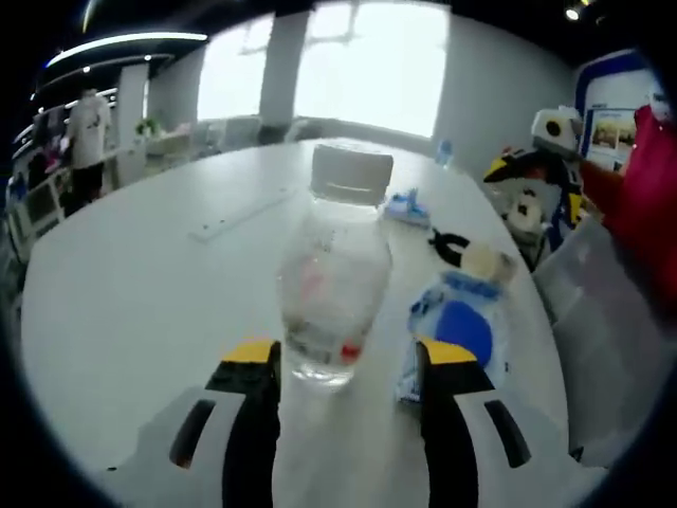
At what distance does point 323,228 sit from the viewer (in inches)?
3.51

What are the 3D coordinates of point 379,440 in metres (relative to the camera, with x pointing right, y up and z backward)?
(0.024, -0.147, -0.124)

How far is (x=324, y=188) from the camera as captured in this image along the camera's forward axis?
84 millimetres

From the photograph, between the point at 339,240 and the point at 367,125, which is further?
the point at 367,125

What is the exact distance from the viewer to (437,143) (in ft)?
6.782

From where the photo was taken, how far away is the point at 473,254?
0.978 ft

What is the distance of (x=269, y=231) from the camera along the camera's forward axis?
35.7 centimetres

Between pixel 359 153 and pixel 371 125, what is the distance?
2584mm

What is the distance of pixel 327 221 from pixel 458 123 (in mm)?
2484

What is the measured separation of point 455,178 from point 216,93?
158.40 inches

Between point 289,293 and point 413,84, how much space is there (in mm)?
2626

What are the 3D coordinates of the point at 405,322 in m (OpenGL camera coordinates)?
(0.065, -0.082, -0.235)

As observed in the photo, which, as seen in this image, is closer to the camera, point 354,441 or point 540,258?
point 354,441

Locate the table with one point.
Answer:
(138, 275)

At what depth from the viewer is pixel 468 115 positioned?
1.781 m

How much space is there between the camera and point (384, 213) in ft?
1.535

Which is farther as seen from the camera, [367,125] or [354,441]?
[367,125]

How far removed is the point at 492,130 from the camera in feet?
5.690
